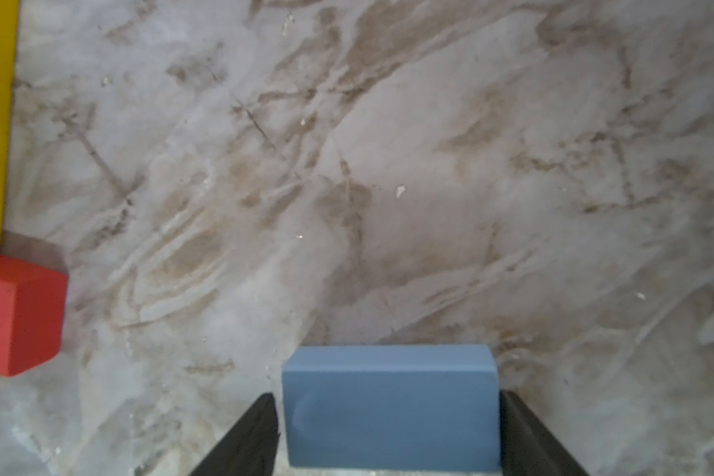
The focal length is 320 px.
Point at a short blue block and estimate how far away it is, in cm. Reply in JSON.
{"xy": [381, 406], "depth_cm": 8.8}
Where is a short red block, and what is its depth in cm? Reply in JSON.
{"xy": [21, 322], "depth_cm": 10.2}
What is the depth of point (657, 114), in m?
0.09
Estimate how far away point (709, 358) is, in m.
0.09
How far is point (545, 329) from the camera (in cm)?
9.8
